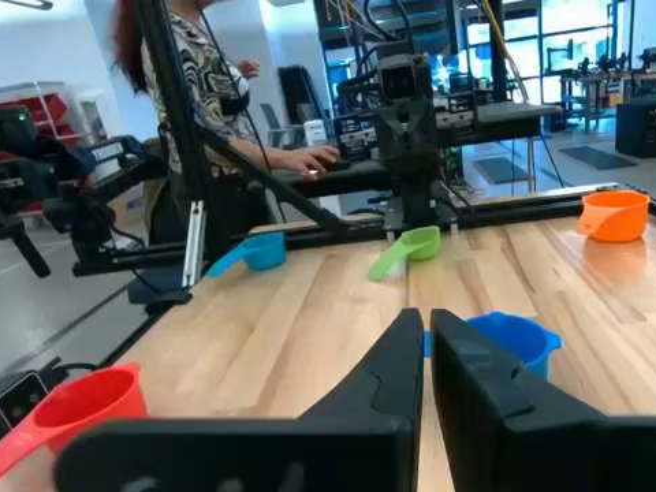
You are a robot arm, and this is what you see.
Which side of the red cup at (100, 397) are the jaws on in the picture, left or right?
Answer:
right
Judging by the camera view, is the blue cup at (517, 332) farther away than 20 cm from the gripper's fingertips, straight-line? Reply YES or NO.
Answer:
YES
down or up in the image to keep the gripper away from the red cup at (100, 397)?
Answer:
up
